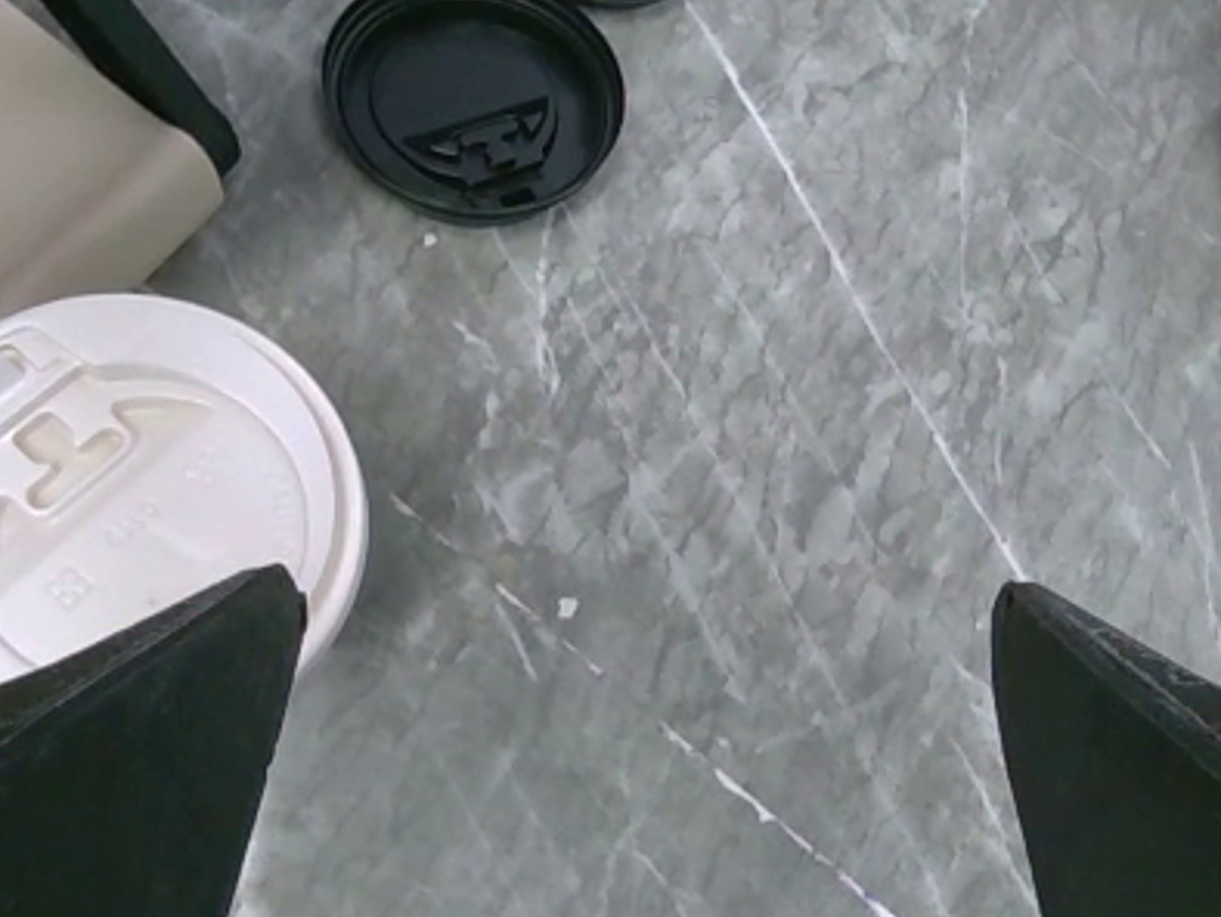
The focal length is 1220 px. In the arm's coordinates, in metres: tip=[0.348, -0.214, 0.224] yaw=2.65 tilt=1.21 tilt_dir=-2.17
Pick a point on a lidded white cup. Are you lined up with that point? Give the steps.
Lidded white cup: pixel (103, 487)
Going straight down, the gripper lands at: (469, 748)
Error right in the picture ≈ -0.081 m
Error up in the picture ≈ 0.035 m
Picture right, in the arm's axes = (cos(yaw), sin(yaw)) = (cos(2.65), sin(2.65)) = (-0.882, 0.472)
Picture up, in the arm's axes = (-sin(yaw), cos(yaw)) = (-0.472, -0.882)
Move = error right × picture right + error up × picture up = -0.081 × (-0.882, 0.472) + 0.035 × (-0.472, -0.882) = (0.055, -0.069) m
Goal = tip + move = (0.348, -0.214) + (0.055, -0.069) = (0.403, -0.283) m
Length of the move = √(0.055² + (-0.069)²) = 0.088 m
Lined up (within 0.02 m)? 0.088 ≥ 0.02, so no
